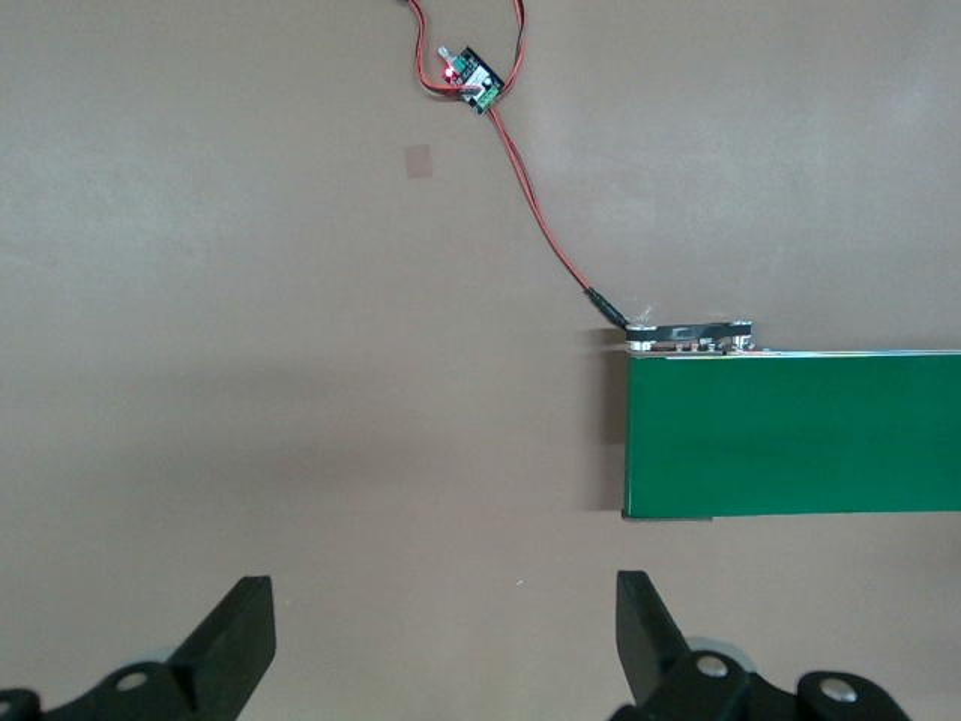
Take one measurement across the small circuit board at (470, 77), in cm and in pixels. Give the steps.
Real span ≈ 6.6 cm
Opposite edges: (441, 48), (493, 100)
Span in the image = √((493 − 441)² + (100 − 48)²) = 74 px
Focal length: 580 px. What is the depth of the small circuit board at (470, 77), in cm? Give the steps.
Depth = focal length × real span ÷ span in the image = 580 × 6.6 ÷ 74 = 51.7 cm
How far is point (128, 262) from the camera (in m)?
0.553
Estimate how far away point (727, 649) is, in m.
0.634
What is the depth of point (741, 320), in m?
0.571
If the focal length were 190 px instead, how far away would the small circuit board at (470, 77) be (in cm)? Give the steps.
Depth = focal length × real span ÷ span in the image = 190 × 6.6 ÷ 74 = 16.9 cm
